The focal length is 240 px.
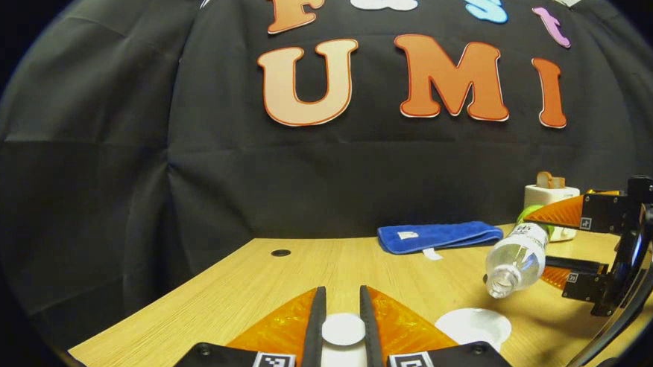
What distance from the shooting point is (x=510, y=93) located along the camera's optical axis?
0.549 meters

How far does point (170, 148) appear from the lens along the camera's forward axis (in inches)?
24.38

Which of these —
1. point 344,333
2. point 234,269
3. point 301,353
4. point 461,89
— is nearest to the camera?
point 301,353

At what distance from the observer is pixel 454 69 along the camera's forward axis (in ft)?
1.924

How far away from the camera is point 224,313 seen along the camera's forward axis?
11.64 inches

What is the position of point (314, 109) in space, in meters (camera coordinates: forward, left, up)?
(0.677, 0.036, 0.249)

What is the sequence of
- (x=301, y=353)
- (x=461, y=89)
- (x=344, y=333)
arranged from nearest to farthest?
(x=301, y=353), (x=344, y=333), (x=461, y=89)

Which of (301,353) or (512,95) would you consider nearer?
(301,353)

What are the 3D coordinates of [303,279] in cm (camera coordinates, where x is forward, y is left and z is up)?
(45.1, 4.9, -22.3)

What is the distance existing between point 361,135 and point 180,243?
683mm

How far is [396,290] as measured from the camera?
382 mm

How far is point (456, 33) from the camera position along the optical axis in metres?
0.562

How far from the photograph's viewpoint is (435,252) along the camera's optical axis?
1.805 ft

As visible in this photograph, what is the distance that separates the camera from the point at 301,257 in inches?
23.15

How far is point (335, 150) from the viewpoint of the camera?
69.0 cm

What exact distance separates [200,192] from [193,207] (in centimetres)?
5.9

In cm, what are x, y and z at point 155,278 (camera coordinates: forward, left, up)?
(49.3, 48.9, -29.8)

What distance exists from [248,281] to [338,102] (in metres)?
0.583

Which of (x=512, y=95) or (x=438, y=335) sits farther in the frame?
(x=512, y=95)

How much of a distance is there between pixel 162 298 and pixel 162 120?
1.848 ft

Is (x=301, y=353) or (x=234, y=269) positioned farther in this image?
(x=234, y=269)

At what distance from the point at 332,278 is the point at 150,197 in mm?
542
